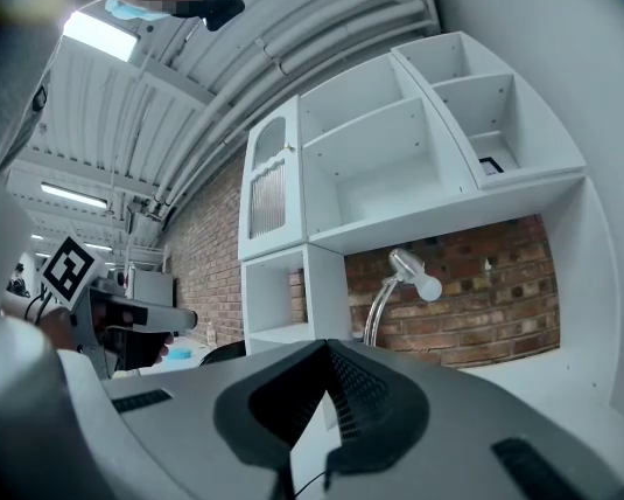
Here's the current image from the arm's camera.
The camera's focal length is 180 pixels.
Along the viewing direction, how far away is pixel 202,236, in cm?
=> I'd say 165.6 cm.
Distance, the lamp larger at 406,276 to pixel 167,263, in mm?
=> The distance is about 3372 mm.
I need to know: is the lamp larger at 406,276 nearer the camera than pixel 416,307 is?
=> Yes
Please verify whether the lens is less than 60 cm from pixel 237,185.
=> No
